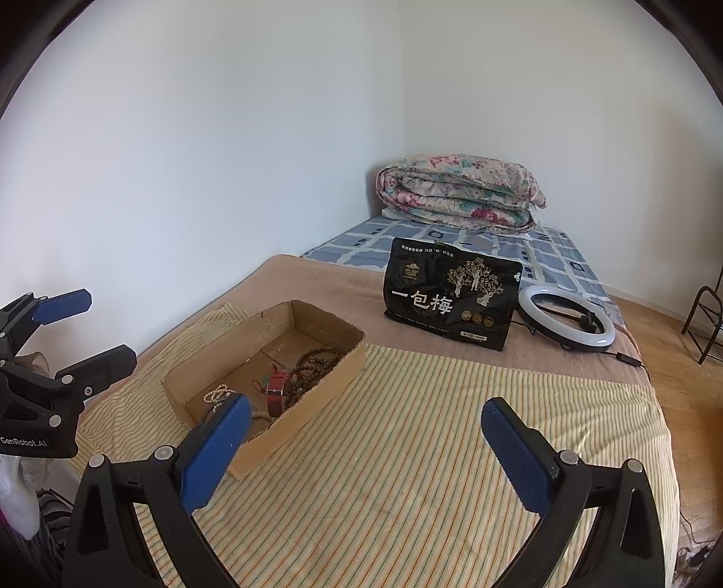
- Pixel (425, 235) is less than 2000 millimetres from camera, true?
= yep
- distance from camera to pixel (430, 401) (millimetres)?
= 359
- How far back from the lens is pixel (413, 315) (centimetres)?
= 50.1
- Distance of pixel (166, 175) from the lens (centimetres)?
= 40.4
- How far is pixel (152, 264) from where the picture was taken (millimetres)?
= 439
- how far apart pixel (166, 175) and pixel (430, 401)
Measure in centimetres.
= 63.1
